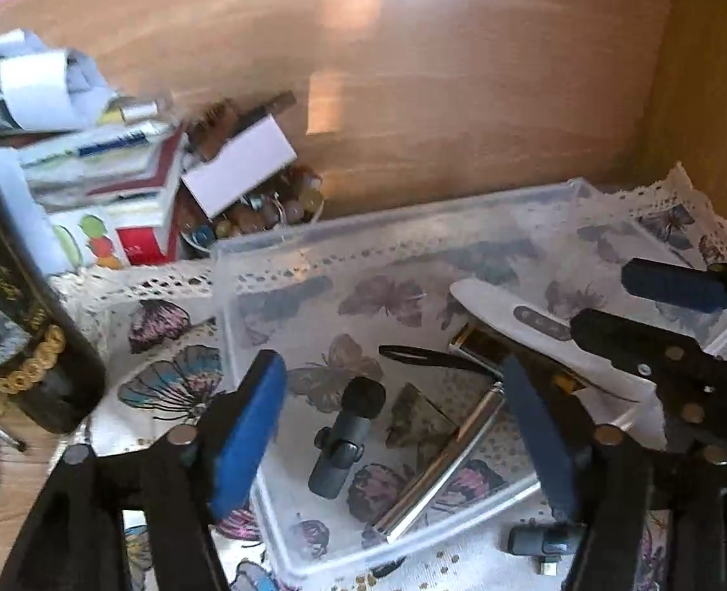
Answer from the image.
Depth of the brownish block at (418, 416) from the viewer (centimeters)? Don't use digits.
twenty centimetres
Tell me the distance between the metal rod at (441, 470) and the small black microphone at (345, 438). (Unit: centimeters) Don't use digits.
five centimetres
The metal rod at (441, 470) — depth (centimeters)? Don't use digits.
seventeen centimetres
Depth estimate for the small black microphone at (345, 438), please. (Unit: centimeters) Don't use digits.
seventeen centimetres
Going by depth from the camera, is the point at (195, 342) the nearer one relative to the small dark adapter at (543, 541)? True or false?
false
